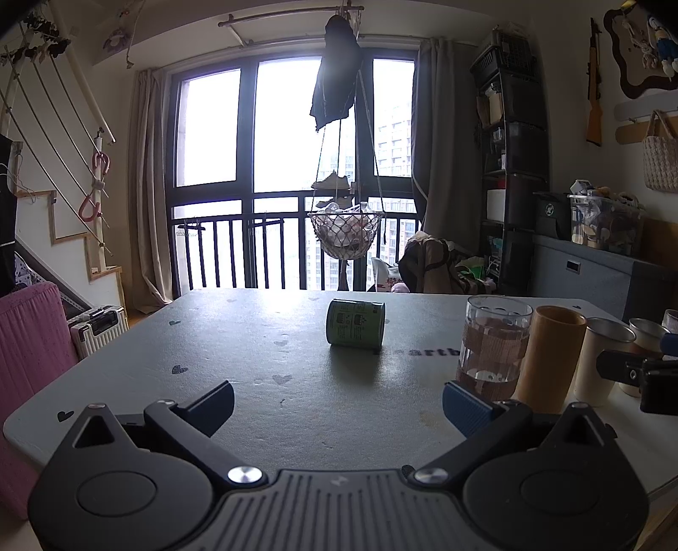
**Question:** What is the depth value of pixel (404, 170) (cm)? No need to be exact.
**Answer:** I'd say 202 centimetres.

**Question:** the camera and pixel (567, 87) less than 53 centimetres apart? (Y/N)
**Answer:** N

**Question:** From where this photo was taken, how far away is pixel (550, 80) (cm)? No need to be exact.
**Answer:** 108 centimetres or so.

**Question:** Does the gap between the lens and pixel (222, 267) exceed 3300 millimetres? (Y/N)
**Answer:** N

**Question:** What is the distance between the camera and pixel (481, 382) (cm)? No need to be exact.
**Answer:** Approximately 30 centimetres.

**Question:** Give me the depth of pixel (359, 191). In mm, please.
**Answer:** 2075 millimetres.

